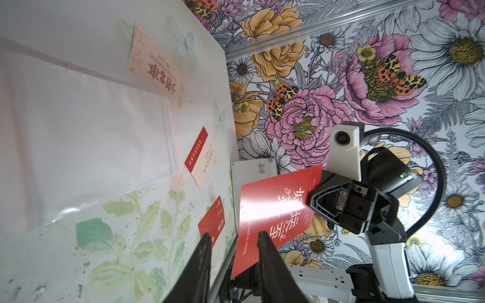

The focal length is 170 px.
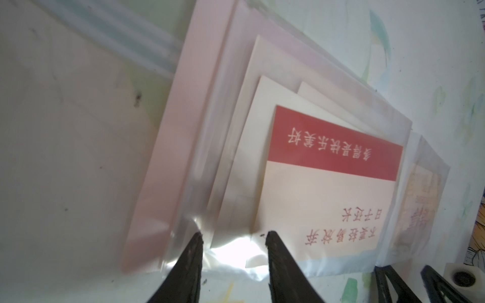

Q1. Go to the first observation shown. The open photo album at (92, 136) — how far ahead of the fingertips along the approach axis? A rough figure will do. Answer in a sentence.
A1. Along the gripper's pointing direction, the open photo album at (92, 136) lies ahead of the fingertips by 12 cm.

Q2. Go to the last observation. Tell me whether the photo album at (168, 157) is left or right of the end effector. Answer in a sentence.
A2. The side of the gripper that the photo album at (168, 157) is on is the left.

